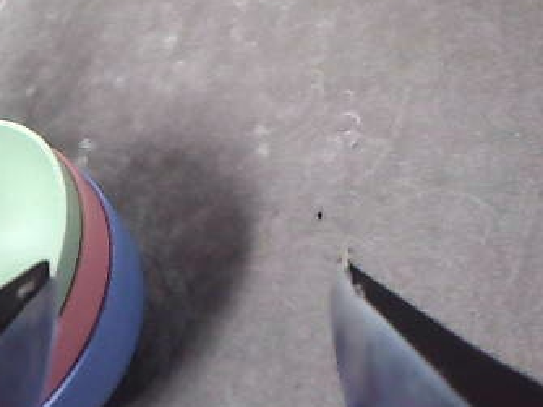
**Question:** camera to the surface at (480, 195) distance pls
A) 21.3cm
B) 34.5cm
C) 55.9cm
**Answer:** B

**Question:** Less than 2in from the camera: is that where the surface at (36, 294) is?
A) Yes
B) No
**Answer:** B

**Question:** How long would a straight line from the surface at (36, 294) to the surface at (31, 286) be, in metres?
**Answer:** 0.003m.

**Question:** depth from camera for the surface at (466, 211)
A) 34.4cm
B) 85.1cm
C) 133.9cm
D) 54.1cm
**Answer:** A

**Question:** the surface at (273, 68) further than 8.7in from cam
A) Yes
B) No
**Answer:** A

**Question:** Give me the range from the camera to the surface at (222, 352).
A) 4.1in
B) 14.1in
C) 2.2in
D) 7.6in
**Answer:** B

